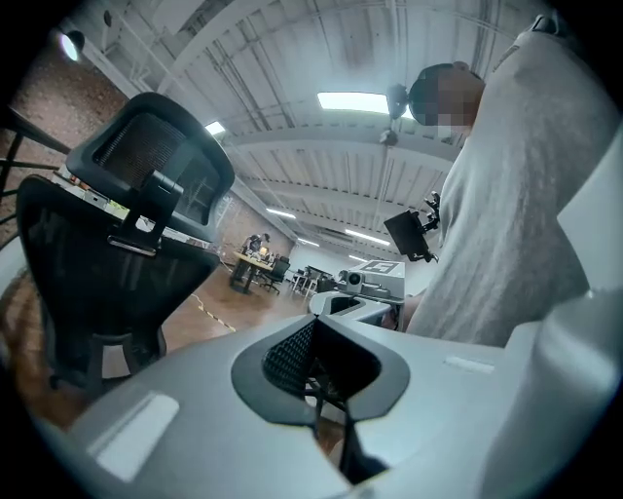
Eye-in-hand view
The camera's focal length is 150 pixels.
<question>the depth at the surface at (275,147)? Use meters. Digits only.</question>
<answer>2.237</answer>
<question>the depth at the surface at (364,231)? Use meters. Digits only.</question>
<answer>4.794</answer>
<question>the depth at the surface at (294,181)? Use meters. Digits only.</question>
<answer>3.743</answer>
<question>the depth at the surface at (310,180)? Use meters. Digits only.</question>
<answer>3.433</answer>
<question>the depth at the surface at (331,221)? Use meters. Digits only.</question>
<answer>5.033</answer>
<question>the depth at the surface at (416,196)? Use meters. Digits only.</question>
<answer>2.443</answer>
